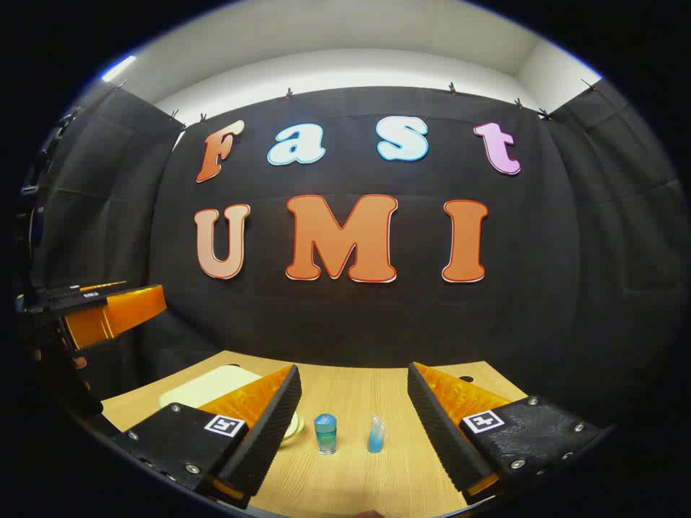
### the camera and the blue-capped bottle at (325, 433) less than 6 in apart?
no

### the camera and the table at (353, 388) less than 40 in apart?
yes

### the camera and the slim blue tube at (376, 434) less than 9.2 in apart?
no

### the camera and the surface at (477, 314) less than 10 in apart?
no

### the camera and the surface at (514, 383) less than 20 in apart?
no

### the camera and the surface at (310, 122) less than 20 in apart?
no

